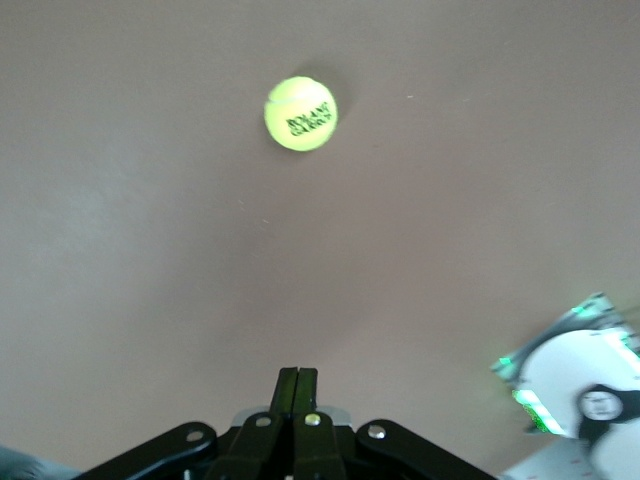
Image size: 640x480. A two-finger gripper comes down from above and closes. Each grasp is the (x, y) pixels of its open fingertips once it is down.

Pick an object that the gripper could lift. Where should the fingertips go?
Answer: [[257, 126], [344, 100]]

